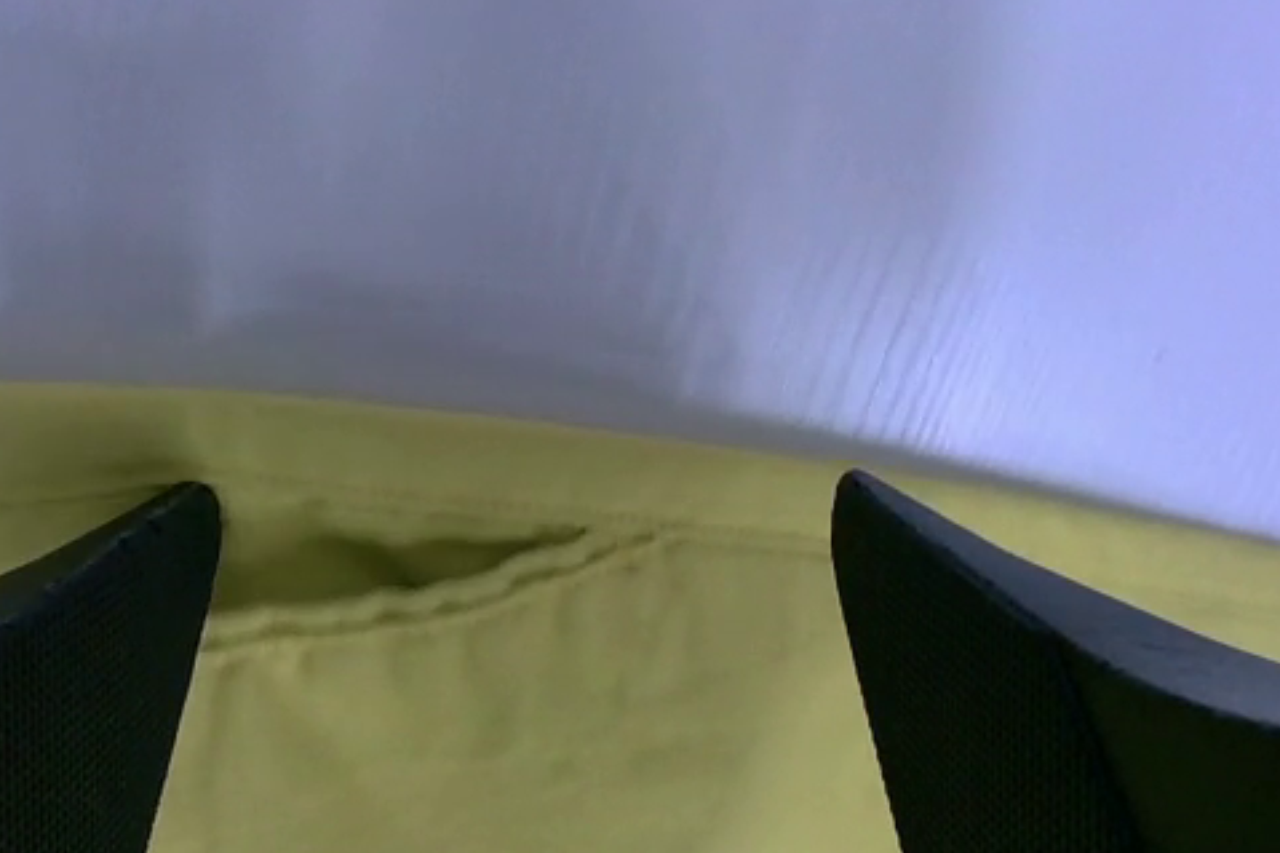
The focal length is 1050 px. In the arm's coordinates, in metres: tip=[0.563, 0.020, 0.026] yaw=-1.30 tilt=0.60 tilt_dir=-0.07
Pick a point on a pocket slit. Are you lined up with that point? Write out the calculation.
Pocket slit: at (378, 568)
Spot straight below the gripper: (502, 467)
Gap right in the image ≈ -0.020 m
Gap up in the image ≈ -0.015 m
Image right, in the arm's axes = (cos(yaw), sin(yaw)) = (cos(-1.30), sin(-1.30)) = (0.267, -0.964)
Image up, in the arm's axes = (-sin(yaw), cos(yaw)) = (0.964, 0.267)
Move = gap right × image right + gap up × image up = -0.020 × (0.267, -0.964) + (-0.015) × (0.964, 0.267) = (-0.020, 0.015) m
Target = tip + move = (0.563, 0.020) + (-0.020, 0.015) = (0.543, 0.035) m
Length of the move = √((-0.020)² + 0.015²) = 0.025 m
Lined up (within 0.02 m)? 0.025 ≥ 0.02, so no
